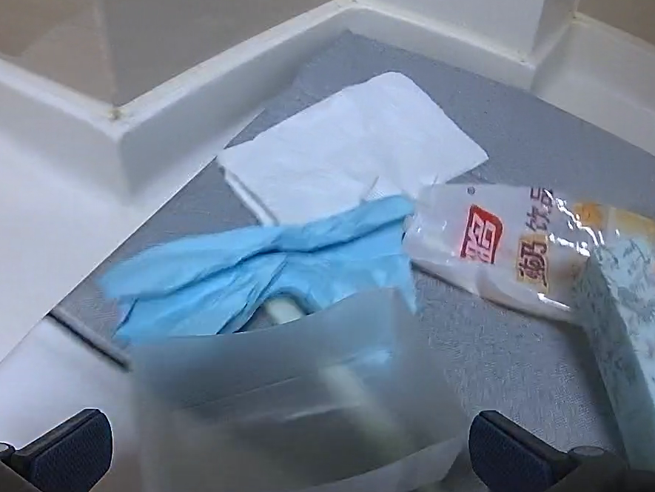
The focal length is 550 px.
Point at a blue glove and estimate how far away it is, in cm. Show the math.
Position in the image: (193, 284)
Opposite edges: (102, 290), (403, 252)
Size in the image = √((403 - 102)² + (290 - 252)²) = 303 px
Actual size ≈ 13.2 cm
Distance from the camera = focal length · actual size / size in the image = 550 · 13.2 / 303 = 24.0 cm
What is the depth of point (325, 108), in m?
0.321
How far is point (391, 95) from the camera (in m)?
0.336
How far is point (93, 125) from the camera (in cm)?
27.6
